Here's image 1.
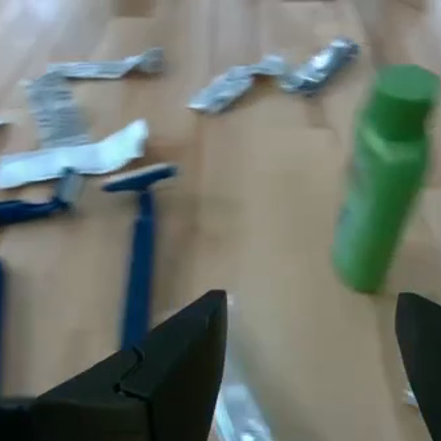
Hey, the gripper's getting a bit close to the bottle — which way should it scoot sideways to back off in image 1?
left

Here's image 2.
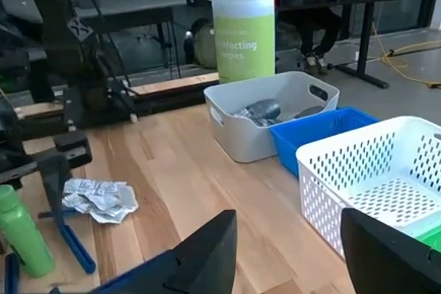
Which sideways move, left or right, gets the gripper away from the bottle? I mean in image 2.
right

